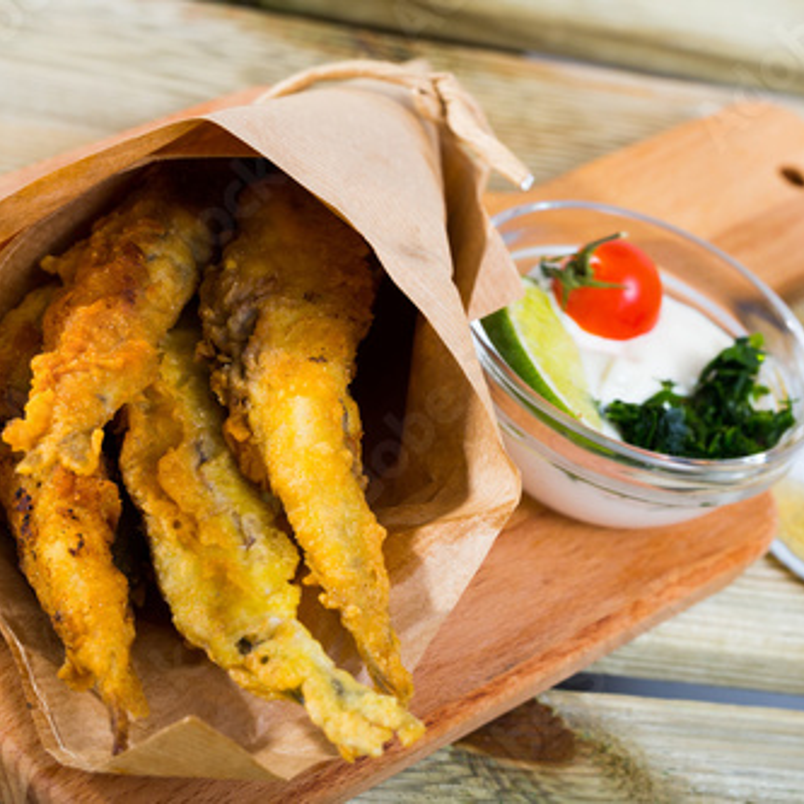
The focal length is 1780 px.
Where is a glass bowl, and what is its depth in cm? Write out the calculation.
Location: (609, 459)
Edges: (624, 211), (665, 522)
Apparent size = √((665 − 624)² + (522 − 211)²) = 314 px
Real size ≈ 7.5 cm
Distance from the camera = focal length × real size / apparent size = 1780 × 7.5 / 314 = 42.5 cm
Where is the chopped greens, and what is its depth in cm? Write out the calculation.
Location: (708, 411)
Edges: (621, 433), (790, 402)
Apparent size = √((790 − 621)² + (433 − 402)²) = 172 px
Real size ≈ 4.2 cm
Distance from the camera = focal length × real size / apparent size = 1780 × 4.2 / 172 = 43.5 cm
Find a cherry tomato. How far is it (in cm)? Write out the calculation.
Location: (609, 288)
Edges: (551, 269), (657, 310)
Apparent size = √((657 − 551)² + (310 − 269)²) = 114 px
Real size ≈ 2.8 cm
Distance from the camera = focal length × real size / apparent size = 1780 × 2.8 / 114 = 43.7 cm
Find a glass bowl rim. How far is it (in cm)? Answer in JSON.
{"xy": [638, 452], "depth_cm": 40.8}
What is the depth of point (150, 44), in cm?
55.4
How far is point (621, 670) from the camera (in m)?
0.431
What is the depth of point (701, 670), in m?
0.436
